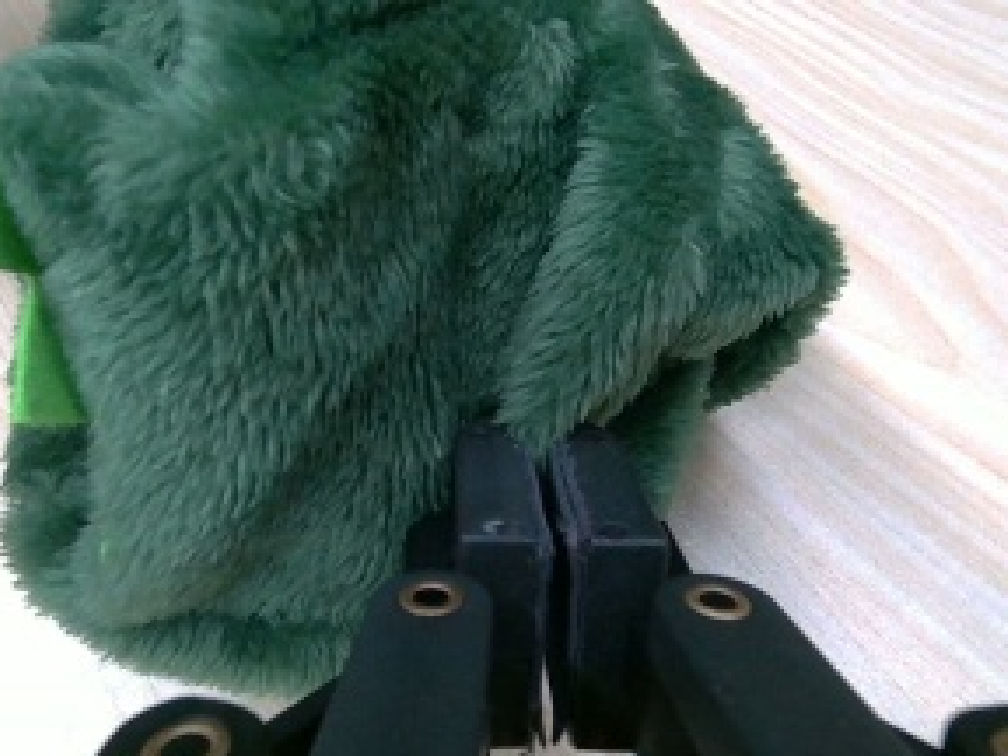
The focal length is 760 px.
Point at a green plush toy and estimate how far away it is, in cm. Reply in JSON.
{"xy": [376, 218], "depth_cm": 8.0}
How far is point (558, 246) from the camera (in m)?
0.09
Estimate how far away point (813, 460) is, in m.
0.14
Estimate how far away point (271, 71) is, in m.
0.08
